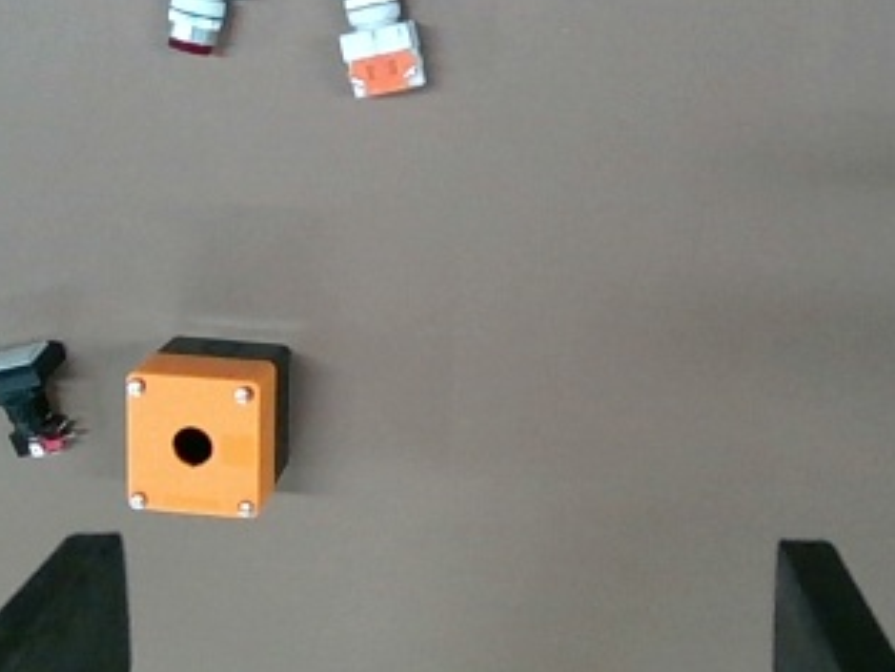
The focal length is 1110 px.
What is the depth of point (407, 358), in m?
0.630
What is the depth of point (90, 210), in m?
0.626
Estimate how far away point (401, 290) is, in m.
0.623
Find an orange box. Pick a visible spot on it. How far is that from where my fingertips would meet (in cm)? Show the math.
Where the fingertips would meet: at (451, 602), depth ≈ 16.4 cm
Orange box: at (210, 398), depth ≈ 57.7 cm
Ahead = object depth - fingertip depth = 57.7 - 16.4 = 41.3 cm
Right of the fingertips ≈ -15.2 cm
Down from the fingertips ≈ 5.0 cm
Straight-line distance = sqrt(ahead^2 + right^2 + down^2) = sqrt(41.3^2 + (-15.2)^2 + 5.0^2) = 44.3 cm
